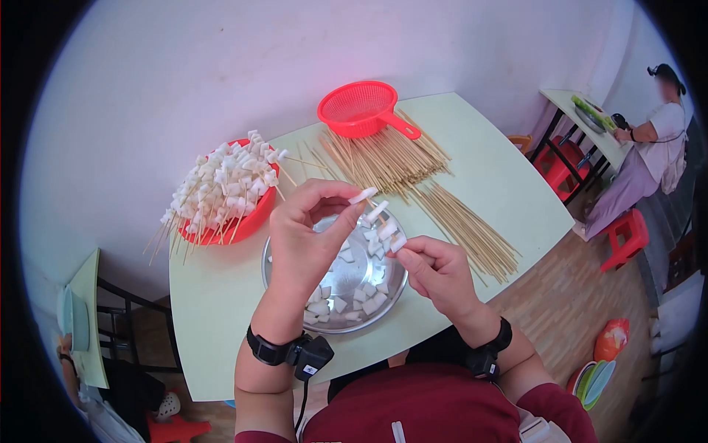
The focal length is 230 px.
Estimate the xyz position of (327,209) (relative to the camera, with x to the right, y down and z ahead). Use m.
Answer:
(-0.041, -0.008, 0.238)

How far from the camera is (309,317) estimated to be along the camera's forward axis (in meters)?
0.322

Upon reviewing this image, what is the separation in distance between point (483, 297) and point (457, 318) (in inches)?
6.47

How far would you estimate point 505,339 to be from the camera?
0.787 feet

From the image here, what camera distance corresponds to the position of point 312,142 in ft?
1.803

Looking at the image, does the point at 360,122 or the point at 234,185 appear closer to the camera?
the point at 234,185

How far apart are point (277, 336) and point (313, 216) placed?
0.135 m

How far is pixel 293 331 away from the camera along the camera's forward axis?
213 mm

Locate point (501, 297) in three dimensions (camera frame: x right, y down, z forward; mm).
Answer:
(706, 420, 981)

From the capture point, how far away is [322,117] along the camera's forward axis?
477 millimetres

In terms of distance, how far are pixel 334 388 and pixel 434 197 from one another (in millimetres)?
491

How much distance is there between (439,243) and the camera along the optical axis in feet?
0.755

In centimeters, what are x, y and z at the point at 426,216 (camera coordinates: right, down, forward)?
(11.8, -0.2, 43.8)

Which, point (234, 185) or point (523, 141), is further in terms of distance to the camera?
point (523, 141)

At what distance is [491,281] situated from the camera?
36.3 cm

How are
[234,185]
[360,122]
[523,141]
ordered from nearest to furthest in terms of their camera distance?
[234,185]
[360,122]
[523,141]

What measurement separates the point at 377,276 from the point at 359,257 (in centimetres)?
4.6

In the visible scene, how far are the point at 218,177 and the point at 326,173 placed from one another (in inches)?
9.44

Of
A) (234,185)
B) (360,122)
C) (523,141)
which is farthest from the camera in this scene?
(523,141)

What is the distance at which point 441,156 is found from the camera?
0.512 meters

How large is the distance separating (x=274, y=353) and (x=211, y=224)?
0.279 metres

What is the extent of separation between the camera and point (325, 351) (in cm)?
21.5
